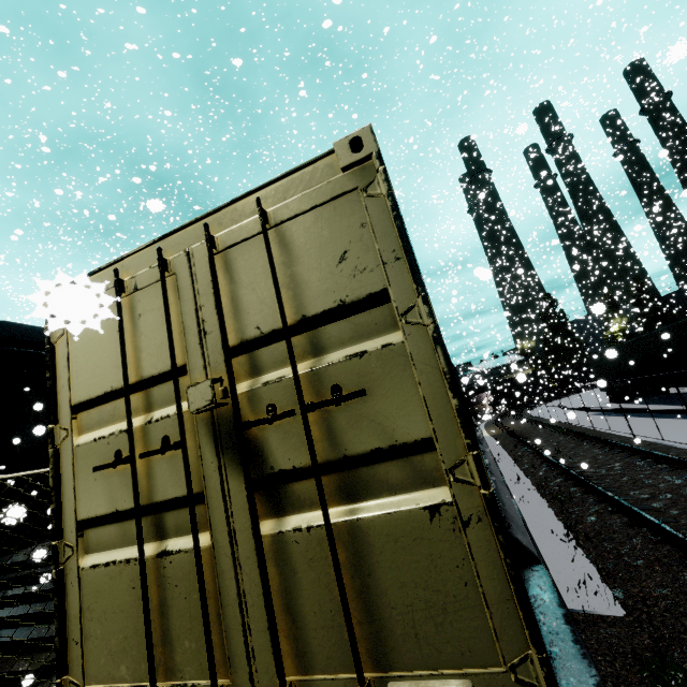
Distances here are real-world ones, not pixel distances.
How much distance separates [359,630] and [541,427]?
2337cm

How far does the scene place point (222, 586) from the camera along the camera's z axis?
1697mm

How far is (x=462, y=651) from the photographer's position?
4.37ft

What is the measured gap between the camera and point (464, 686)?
1.20 metres

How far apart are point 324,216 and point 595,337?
84743 millimetres

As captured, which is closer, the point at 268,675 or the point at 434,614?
the point at 434,614

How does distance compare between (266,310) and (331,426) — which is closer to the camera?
(331,426)

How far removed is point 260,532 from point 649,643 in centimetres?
451

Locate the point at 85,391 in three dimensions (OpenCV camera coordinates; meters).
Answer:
(-1.69, 0.31, 2.25)

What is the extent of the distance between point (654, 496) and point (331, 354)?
8495mm

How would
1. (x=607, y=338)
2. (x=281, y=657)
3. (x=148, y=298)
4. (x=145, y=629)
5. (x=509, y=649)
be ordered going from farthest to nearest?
(x=607, y=338)
(x=148, y=298)
(x=145, y=629)
(x=281, y=657)
(x=509, y=649)

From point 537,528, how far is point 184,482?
7.29 meters

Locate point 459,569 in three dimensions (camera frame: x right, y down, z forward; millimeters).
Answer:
(467, 906, 1378)

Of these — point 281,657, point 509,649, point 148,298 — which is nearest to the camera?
point 509,649

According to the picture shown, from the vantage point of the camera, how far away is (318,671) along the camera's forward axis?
4.91 feet

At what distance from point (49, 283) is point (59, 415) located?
227cm

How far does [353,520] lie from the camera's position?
155 cm

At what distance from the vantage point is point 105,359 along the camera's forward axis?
2.23 metres

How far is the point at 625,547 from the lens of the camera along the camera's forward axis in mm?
5199

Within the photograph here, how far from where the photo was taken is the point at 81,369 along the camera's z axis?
2.29m

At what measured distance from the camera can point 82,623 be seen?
196cm

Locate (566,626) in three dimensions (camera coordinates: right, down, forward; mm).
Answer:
(1123, 1426, 1731)

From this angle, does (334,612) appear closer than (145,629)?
Yes
